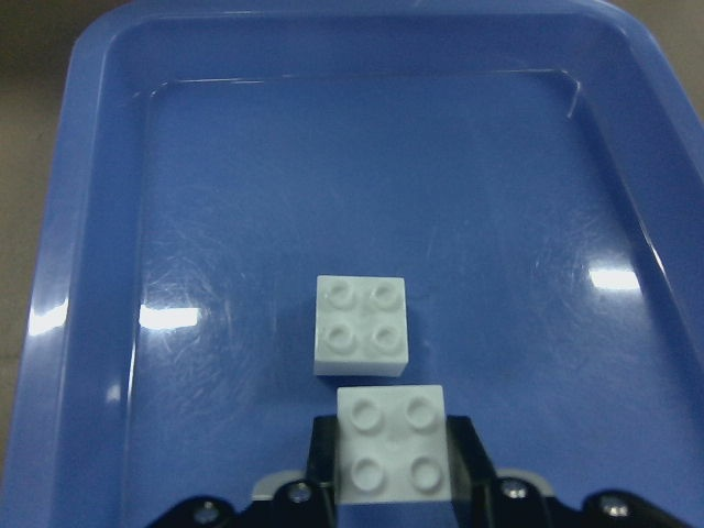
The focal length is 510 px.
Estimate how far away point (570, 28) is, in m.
0.254
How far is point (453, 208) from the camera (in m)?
0.226
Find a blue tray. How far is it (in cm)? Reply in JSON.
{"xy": [499, 154], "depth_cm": 24.2}
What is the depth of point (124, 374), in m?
0.181
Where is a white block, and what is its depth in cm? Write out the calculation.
Position in the image: (392, 442)
Endpoints: (391, 386), (394, 501)
Size in the image = sqrt((394 - 391)^2 + (501 - 386)^2) = 115 px
True size ≈ 3.2 cm
Depth = focal length * true size / size in the image = 510 * 3.2 / 115 = 14.2 cm
